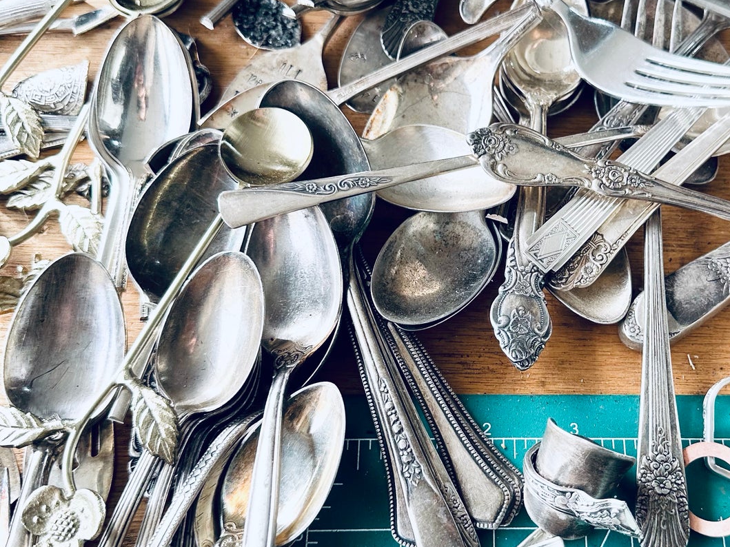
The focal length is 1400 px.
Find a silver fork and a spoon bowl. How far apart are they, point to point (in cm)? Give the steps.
Silver fork: at (631, 215), depth ≈ 42.6 cm
Spoon bowl: at (295, 463), depth ≈ 40.1 cm
Offset in the image plane ≈ 12.2 cm
Depth offset = 42.6 - 40.1 = 2.5 cm
Straight-line distance = √(offset in the image plane² + depth offset²) = √(12.2² + 2.5²) = 12.5 cm
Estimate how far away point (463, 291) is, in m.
0.421
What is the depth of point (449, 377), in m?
0.425
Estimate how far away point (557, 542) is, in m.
0.398
